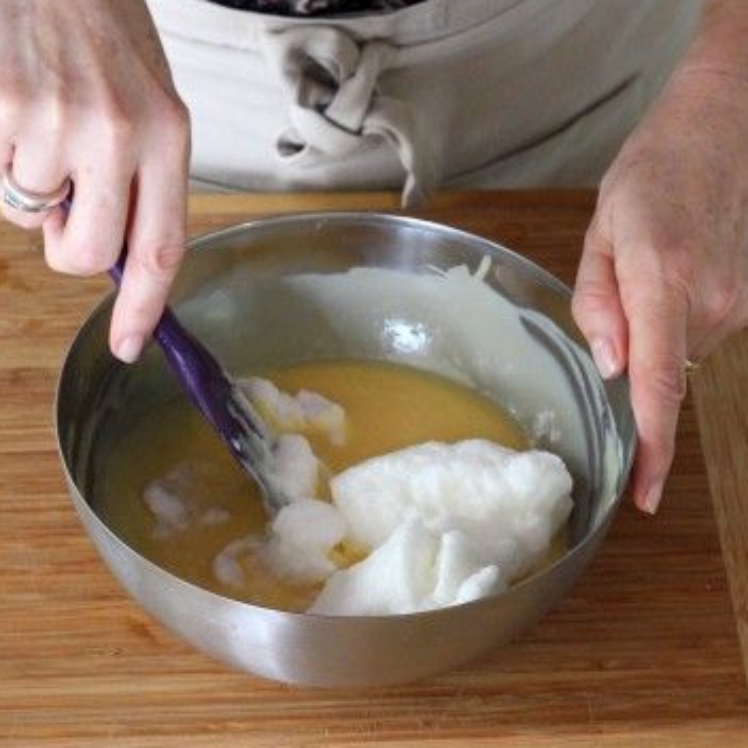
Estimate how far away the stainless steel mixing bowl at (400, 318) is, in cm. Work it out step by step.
Edges: (58, 449), (634, 449)
True size: about 31.8 cm
Size in pixels = 634 - 58 = 576 px
Focal length: about 2020 px
Depth = focal length * true size / size in pixels = 2020 * 31.8 / 576 = 111.5 cm
